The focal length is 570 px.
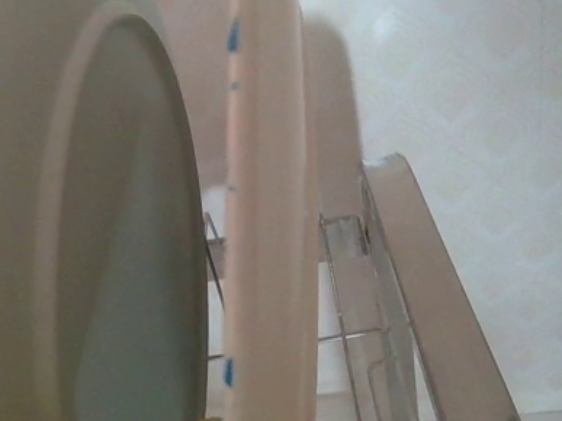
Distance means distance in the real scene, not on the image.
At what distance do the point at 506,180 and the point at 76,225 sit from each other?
1.160 feet

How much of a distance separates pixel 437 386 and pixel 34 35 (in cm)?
13.4

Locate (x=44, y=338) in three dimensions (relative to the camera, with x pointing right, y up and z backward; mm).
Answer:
(-40, -22, -95)

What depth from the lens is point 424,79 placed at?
1.177 feet

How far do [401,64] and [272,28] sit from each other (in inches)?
11.95

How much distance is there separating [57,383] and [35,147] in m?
0.042

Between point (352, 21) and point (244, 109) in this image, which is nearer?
point (244, 109)

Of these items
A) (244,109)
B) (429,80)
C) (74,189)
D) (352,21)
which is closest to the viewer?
(244,109)

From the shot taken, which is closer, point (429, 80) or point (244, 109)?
point (244, 109)

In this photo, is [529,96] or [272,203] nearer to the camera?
[272,203]

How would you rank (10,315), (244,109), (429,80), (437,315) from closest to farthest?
(244,109), (10,315), (437,315), (429,80)

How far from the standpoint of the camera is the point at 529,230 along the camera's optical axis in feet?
1.418

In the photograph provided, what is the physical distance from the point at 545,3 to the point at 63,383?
332mm

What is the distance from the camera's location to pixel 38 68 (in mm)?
105

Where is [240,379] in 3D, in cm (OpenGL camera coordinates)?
(-0.4, -1.8, -6.0)

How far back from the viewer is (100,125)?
131 mm

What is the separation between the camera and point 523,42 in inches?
13.54

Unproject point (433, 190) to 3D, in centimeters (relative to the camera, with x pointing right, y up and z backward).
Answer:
(10.9, 1.4, -41.1)

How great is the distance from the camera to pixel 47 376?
95 mm

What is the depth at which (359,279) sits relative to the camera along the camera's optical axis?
32.0 centimetres

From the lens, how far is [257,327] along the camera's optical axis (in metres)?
0.062

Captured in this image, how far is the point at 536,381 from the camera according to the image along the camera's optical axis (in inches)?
21.44

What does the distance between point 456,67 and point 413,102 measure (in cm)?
3.3
